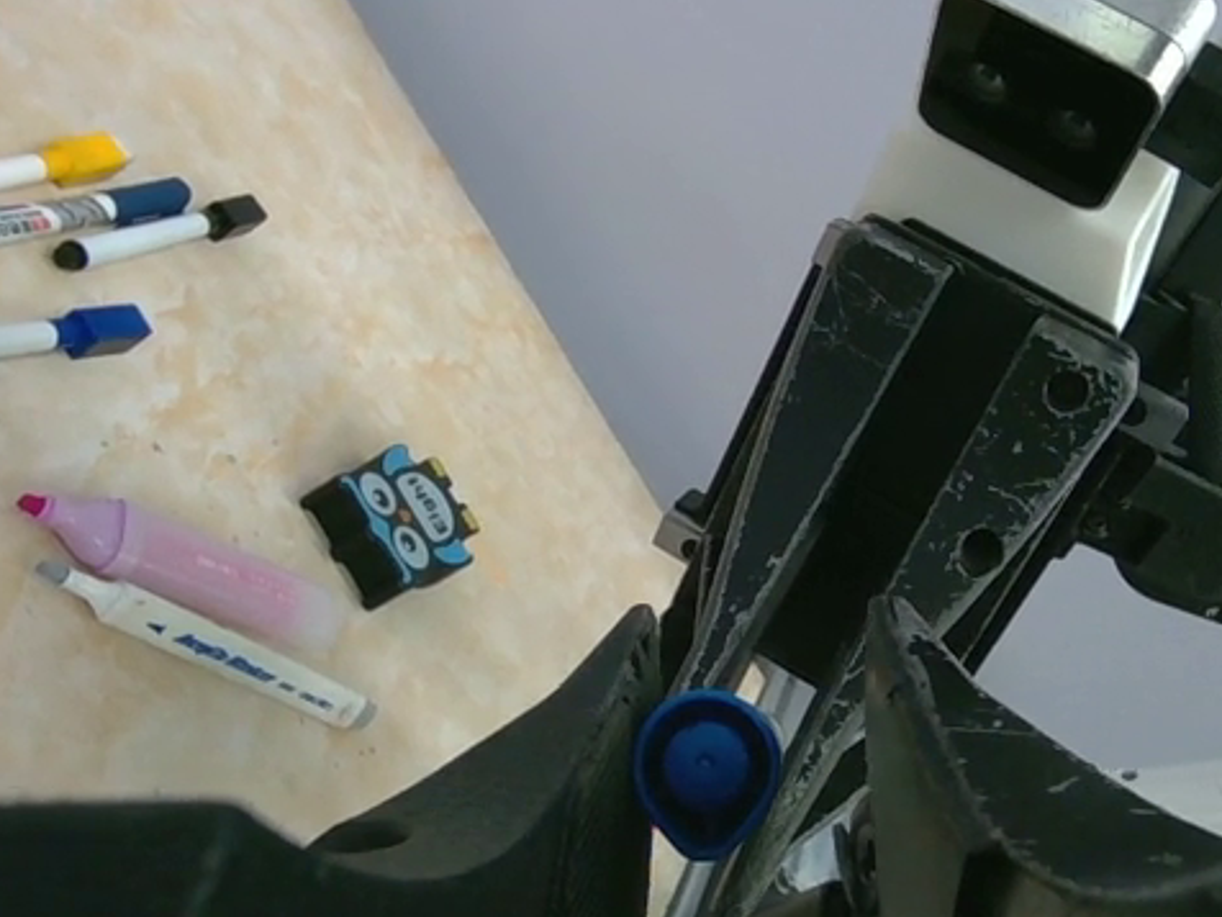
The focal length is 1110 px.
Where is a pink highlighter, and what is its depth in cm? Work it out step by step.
Position in the image: (142, 550)
Edges: (18, 500), (341, 627)
Apparent size = √((341 − 18)² + (627 − 500)²) = 347 px
Physical size ≈ 10.3 cm
Distance from the camera = focal length × physical size / apparent size = 1110 × 10.3 / 347 = 32.9 cm
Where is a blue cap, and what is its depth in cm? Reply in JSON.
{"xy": [98, 332], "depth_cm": 33.4}
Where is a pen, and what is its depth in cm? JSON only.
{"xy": [1, 224], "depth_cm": 32.5}
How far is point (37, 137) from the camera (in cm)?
36.9
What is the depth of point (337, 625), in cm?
38.3
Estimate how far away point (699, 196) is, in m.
0.698
